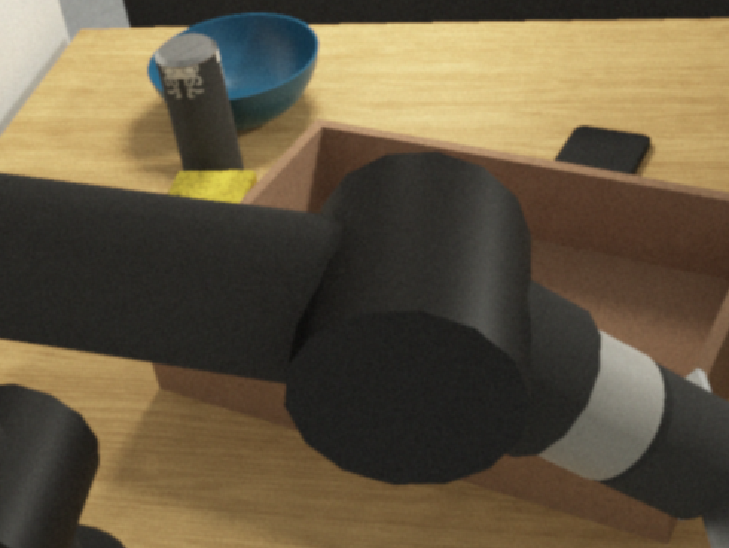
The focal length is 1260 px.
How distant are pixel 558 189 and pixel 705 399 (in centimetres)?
41.7

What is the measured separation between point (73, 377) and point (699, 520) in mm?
464

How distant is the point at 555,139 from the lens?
3.671ft

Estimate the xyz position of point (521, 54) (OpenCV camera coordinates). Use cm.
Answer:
(15.5, -21.6, 124.3)

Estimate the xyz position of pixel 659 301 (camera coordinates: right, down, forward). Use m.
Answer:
(0.217, 0.020, 0.931)

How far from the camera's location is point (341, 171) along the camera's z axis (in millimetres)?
1063

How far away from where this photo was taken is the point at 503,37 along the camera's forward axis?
1273 millimetres

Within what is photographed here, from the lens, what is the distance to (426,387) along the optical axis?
46.8cm

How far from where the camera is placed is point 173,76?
3.422 ft

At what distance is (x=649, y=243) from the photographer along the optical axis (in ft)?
3.13

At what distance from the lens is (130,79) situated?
1301mm

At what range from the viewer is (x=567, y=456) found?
53.5cm

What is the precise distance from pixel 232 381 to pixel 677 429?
1.326 feet

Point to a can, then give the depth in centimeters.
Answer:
(198, 103), 105.8 centimeters
